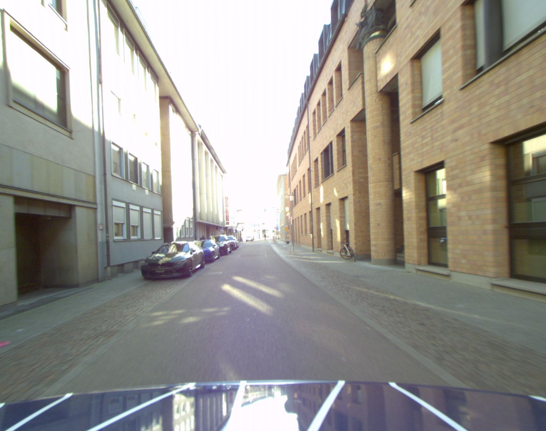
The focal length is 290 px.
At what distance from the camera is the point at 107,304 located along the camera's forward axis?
7.16 m

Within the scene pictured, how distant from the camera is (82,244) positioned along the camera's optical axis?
8914 mm

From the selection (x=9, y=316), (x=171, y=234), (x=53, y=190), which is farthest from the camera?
(x=171, y=234)

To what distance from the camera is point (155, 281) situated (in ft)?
35.4

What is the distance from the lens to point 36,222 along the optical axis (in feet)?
26.9

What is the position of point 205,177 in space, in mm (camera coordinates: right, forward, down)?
(-8421, 30825, -4082)

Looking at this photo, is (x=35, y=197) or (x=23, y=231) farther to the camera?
(x=23, y=231)

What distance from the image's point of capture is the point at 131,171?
45.3ft

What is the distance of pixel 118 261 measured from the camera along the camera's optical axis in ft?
36.4

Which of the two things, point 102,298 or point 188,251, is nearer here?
point 102,298

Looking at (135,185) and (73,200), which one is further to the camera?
(135,185)

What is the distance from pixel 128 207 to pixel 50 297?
5.51 m

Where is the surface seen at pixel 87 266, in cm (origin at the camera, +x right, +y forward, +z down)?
(-658, 892, 171)

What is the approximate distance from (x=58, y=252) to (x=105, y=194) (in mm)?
2723

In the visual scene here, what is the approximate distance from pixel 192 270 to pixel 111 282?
3.10m

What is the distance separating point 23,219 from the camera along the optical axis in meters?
7.63

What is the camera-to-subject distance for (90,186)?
31.1ft

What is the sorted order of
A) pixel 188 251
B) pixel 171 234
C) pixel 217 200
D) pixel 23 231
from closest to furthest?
pixel 23 231
pixel 188 251
pixel 171 234
pixel 217 200

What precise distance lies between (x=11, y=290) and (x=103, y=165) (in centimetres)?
571

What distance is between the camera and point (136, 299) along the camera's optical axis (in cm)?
760

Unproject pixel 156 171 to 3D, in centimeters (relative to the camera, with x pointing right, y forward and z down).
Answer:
(-751, 1665, -263)

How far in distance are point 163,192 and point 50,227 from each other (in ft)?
37.4

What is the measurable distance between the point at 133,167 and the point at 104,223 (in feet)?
14.7
